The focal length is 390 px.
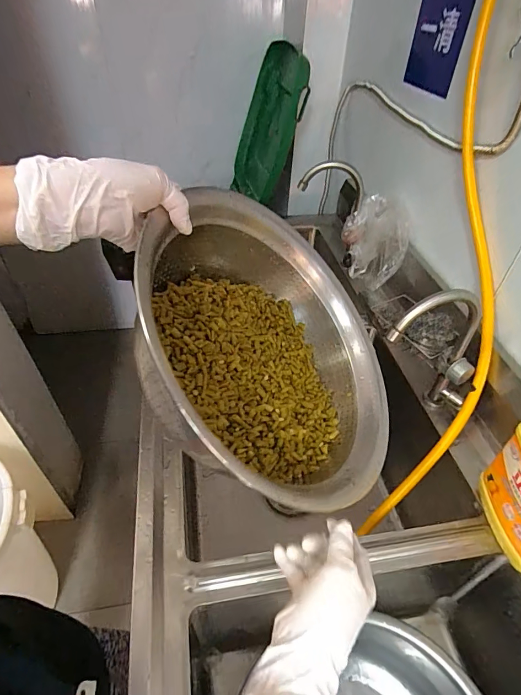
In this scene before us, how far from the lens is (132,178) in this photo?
315 millimetres

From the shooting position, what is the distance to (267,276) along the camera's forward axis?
21.19 inches

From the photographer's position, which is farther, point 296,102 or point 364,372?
point 296,102

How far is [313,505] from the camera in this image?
33.0 centimetres

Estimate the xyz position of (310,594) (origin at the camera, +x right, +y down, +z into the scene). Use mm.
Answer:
(37, 186, 280)

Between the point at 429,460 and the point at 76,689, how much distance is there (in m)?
0.579

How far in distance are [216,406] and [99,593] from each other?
1110mm

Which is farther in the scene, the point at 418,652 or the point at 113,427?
the point at 113,427

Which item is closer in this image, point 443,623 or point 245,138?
point 443,623

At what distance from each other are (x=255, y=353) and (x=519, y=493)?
1.229 ft

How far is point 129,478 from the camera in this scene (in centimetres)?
136.3

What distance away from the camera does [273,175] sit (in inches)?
57.26

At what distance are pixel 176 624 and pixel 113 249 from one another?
1085mm

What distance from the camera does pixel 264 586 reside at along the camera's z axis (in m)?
0.477

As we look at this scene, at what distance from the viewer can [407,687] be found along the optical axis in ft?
1.920

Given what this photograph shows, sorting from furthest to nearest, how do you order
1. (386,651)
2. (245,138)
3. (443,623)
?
1. (245,138)
2. (443,623)
3. (386,651)

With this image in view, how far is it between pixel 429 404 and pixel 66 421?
4.065 feet

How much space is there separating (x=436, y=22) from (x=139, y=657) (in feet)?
4.184

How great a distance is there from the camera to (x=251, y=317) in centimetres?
50.6

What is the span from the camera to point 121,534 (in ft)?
4.143

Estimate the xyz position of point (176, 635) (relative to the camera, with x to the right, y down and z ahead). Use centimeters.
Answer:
(-10.1, 34.4, 44.1)

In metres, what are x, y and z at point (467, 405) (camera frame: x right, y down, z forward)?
(0.347, 0.101, 0.654)

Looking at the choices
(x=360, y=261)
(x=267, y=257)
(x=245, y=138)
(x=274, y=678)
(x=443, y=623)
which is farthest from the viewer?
(x=245, y=138)
